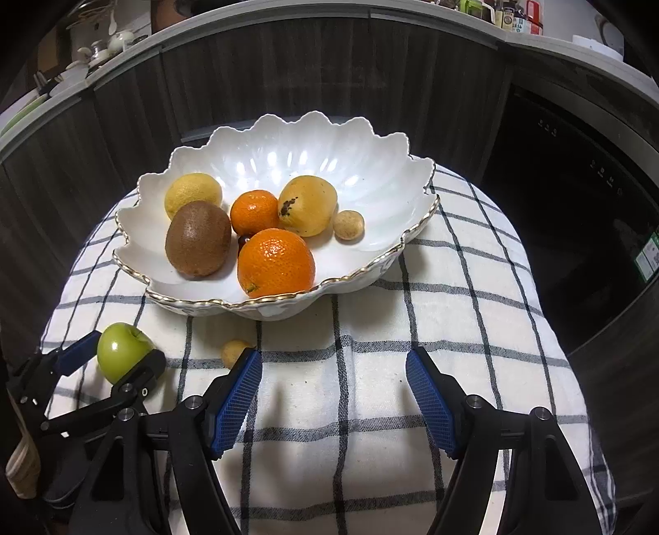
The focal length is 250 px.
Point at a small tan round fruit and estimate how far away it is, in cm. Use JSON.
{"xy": [349, 222], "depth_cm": 20.2}
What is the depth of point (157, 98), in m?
0.49
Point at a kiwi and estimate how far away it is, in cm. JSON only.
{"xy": [197, 240], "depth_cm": 16.9}
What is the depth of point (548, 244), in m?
0.41
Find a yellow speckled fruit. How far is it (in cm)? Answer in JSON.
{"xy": [193, 186], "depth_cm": 19.8}
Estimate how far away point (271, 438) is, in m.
0.13
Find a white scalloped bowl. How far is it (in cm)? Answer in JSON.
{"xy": [374, 173], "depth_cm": 25.2}
